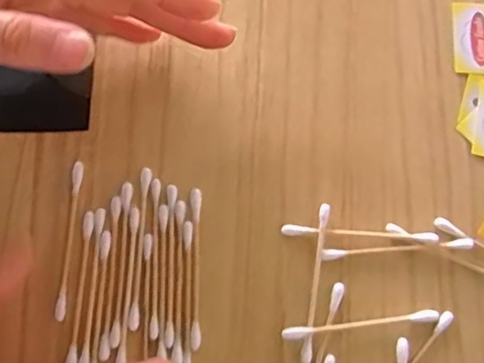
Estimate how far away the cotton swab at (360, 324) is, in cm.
26.7
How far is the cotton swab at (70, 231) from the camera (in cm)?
27.4
